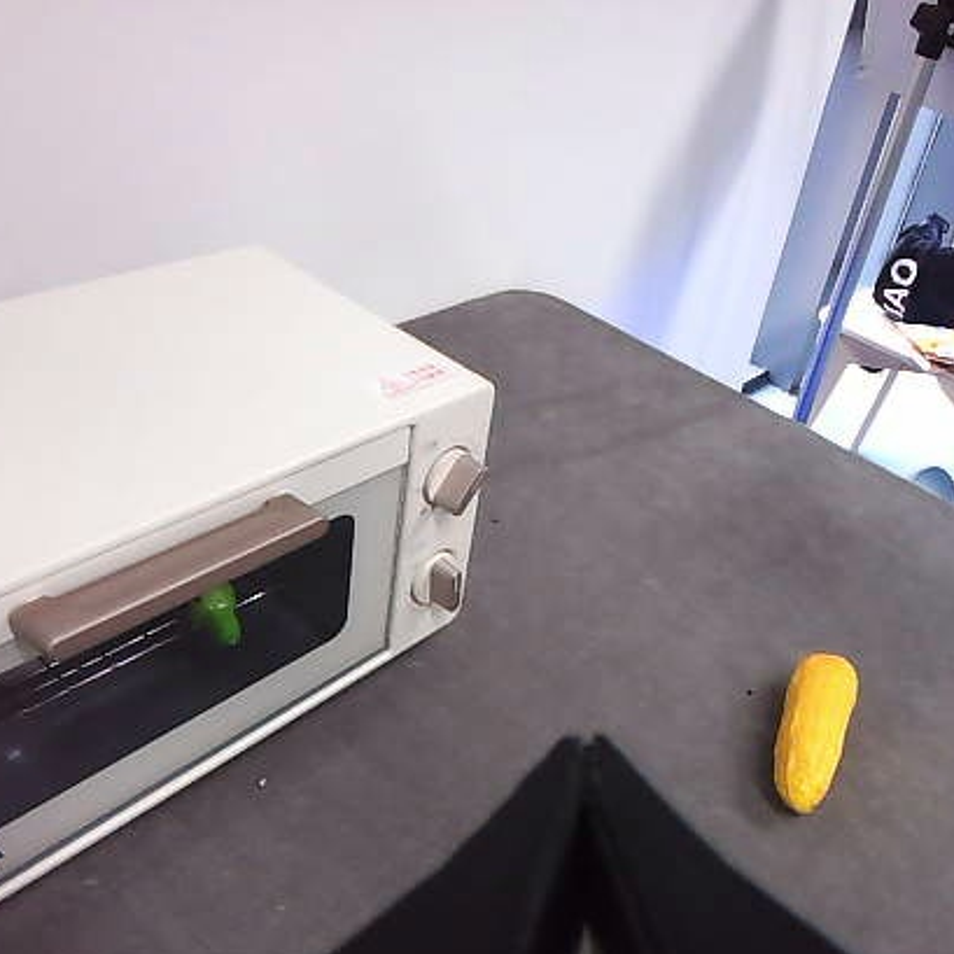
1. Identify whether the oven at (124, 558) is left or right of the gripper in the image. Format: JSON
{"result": "left"}
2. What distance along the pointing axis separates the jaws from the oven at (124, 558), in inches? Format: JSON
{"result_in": 11.9}
